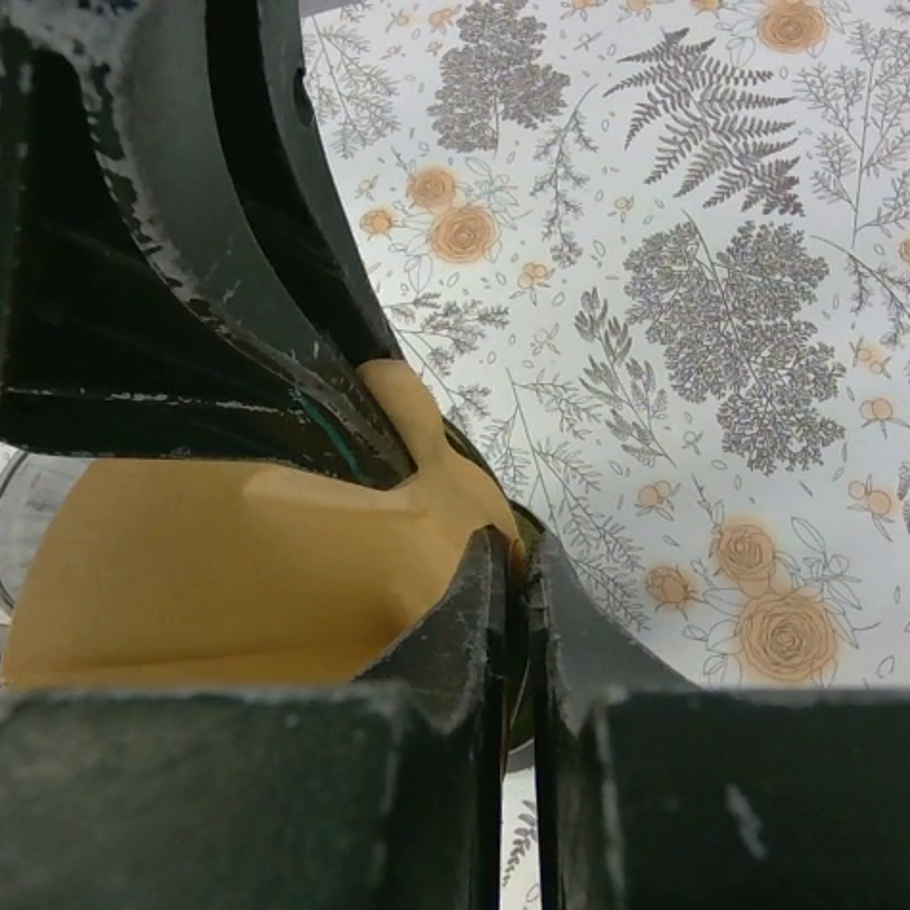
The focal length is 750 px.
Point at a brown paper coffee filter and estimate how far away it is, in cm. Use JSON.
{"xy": [181, 569], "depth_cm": 16.6}
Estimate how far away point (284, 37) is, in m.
0.11
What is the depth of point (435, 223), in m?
0.44
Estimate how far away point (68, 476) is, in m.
0.35
